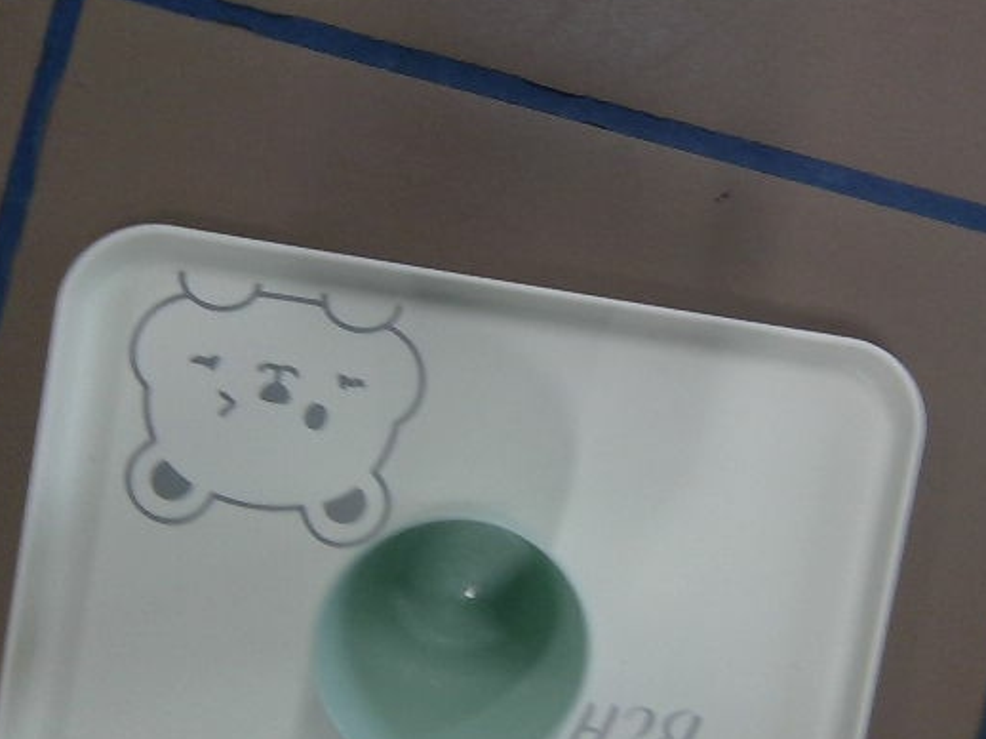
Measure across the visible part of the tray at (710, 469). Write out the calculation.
Real size: about 31.5 cm
Edges: (24, 522), (878, 658)
Size in the image = sqrt((878 - 24)^2 + (658 - 522)^2) = 865 px
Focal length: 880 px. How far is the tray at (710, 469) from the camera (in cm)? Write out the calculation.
Depth = focal length * real size / size in the image = 880 * 31.5 / 865 = 32.0 cm
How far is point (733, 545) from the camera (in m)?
0.33
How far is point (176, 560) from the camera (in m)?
0.32
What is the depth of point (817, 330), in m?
0.33
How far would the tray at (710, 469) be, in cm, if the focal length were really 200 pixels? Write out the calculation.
Depth = focal length * real size / size in the image = 200 * 31.5 / 865 = 7.3 cm
